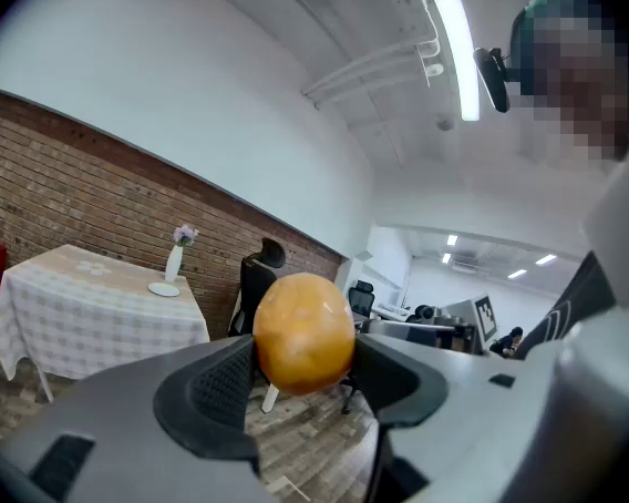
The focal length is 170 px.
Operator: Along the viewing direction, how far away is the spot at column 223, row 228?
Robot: 126.9 cm.
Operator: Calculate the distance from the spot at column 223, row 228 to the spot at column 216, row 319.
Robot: 83.3 cm.
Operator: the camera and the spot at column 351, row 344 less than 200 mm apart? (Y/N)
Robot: Y.
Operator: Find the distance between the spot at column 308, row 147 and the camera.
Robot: 163.3 cm.
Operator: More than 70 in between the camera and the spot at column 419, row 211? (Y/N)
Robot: Y.
